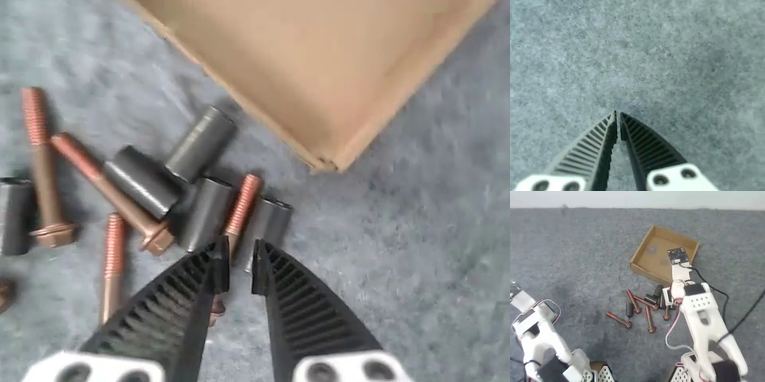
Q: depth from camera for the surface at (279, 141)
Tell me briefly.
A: Somewhere near 0.176 meters.
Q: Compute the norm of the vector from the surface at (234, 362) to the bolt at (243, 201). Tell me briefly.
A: Roughly 0.083 meters.
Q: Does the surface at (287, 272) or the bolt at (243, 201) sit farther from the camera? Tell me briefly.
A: Probably the bolt at (243, 201).
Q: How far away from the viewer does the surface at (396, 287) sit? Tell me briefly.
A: Somewhere near 0.180 meters.
